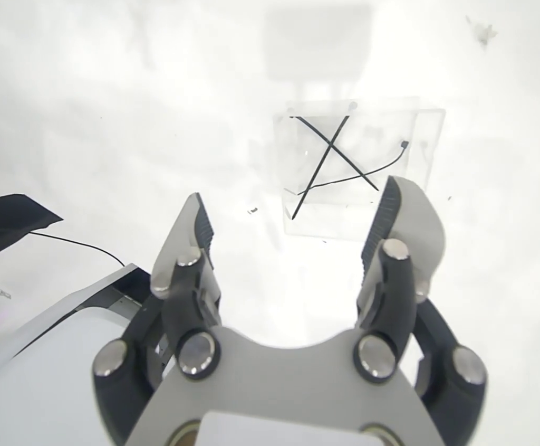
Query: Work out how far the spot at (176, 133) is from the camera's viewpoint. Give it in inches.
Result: Somewhere near 8 inches.
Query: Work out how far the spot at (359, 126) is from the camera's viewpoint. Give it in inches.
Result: Somewhere near 6 inches.
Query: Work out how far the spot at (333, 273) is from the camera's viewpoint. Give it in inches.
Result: Somewhere near 10 inches.
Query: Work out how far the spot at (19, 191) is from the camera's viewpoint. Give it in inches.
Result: Somewhere near 13 inches.
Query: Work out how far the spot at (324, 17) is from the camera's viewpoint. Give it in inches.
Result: Somewhere near 5 inches.
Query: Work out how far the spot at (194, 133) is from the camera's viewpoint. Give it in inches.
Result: Somewhere near 8 inches.
